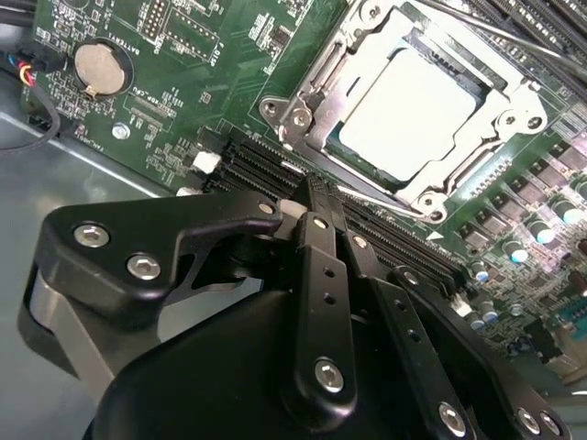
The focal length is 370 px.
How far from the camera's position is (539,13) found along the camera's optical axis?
0.126 m

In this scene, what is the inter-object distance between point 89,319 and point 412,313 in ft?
0.239

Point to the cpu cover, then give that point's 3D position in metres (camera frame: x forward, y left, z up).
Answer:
(514,110), at (0.140, -0.086, 0.042)

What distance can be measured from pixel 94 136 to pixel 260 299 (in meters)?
0.131

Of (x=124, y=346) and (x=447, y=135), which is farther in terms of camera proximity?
(x=447, y=135)

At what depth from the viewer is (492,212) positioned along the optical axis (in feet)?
0.561

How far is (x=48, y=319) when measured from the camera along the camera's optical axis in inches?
2.83

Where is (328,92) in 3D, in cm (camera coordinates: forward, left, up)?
(14.2, -1.4, 4.9)

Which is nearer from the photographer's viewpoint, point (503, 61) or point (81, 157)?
point (503, 61)

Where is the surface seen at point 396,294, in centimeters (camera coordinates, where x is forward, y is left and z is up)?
(9.8, -2.8, -2.1)

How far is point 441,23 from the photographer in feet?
0.423

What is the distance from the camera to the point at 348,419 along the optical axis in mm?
64

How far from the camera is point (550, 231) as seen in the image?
0.167 metres

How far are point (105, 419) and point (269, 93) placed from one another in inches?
5.09

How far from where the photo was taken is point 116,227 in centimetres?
7.5

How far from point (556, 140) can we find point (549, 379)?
13.7cm

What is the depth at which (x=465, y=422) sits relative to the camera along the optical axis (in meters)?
0.066
